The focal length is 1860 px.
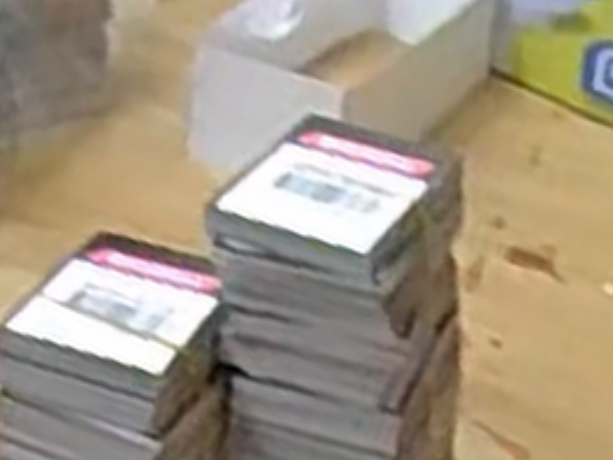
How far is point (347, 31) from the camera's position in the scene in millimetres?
665

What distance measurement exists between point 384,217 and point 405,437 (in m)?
0.057

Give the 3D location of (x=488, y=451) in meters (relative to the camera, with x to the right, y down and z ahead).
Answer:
(0.047, 0.057, 0.475)

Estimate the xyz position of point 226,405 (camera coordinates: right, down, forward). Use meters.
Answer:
(-0.018, 0.039, 0.416)

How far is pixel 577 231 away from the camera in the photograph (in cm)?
56.6

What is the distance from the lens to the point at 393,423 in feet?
1.325

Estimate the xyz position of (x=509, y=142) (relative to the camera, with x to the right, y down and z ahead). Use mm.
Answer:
(67, -29, 607)

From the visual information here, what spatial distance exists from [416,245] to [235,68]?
18.2 cm

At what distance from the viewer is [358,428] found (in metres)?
0.405

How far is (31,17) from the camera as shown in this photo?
0.584 metres

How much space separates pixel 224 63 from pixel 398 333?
0.191m

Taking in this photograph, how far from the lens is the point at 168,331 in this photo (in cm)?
40.0

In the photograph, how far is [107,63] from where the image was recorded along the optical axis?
0.601 m

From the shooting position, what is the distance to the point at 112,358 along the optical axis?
1.282 feet

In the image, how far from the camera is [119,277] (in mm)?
419
